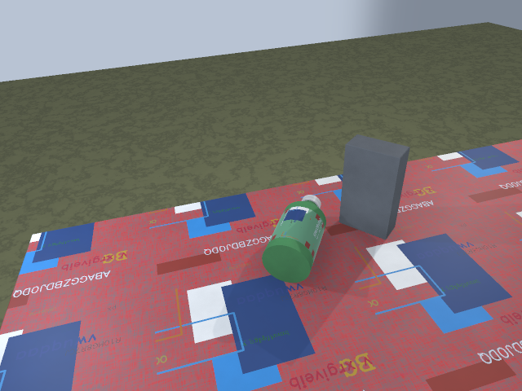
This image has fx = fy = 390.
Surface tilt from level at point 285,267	90°
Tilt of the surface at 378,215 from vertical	0°
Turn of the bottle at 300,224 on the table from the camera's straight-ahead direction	22°
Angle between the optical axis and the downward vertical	55°
